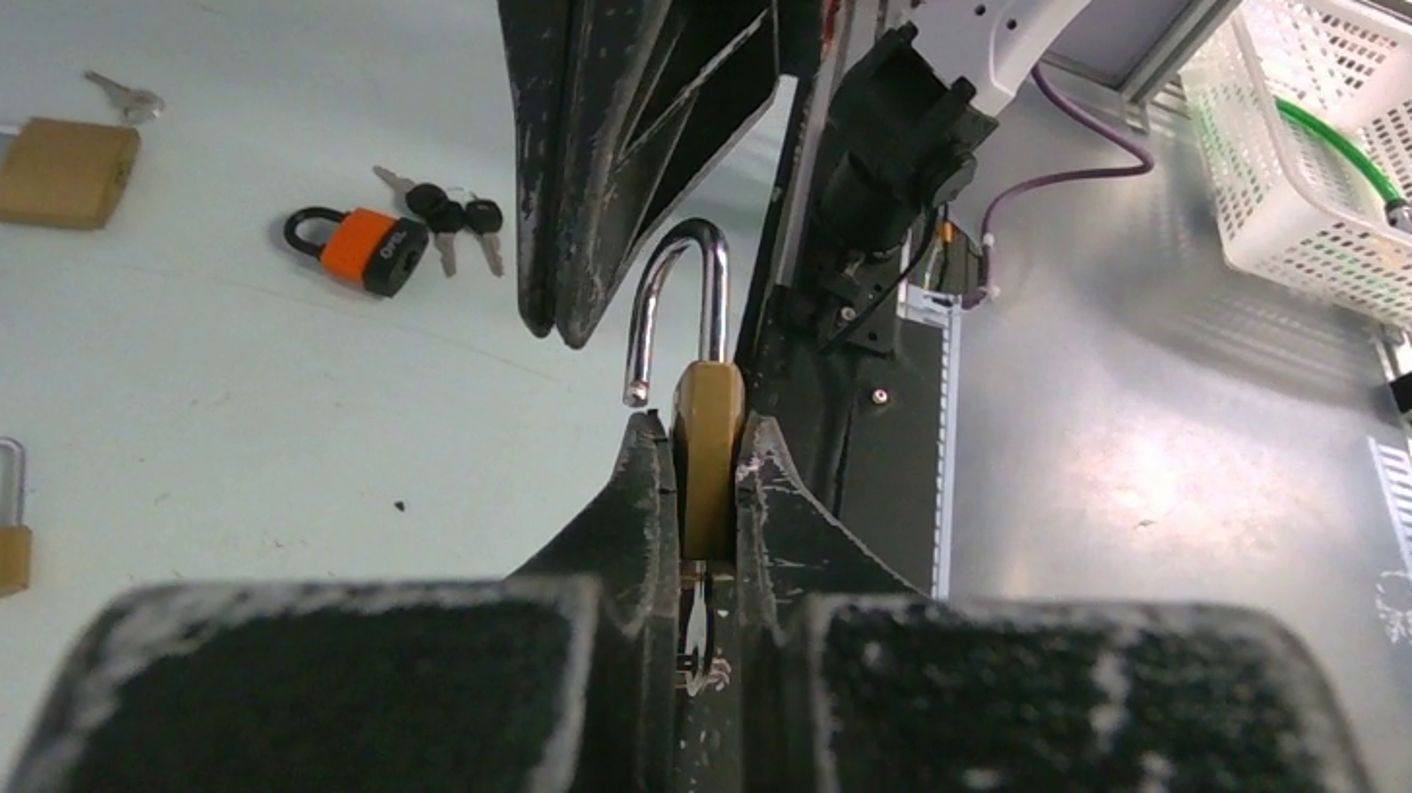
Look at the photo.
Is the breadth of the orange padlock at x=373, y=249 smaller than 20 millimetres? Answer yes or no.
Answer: no
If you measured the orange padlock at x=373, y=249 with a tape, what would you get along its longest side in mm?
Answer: around 74 millimetres
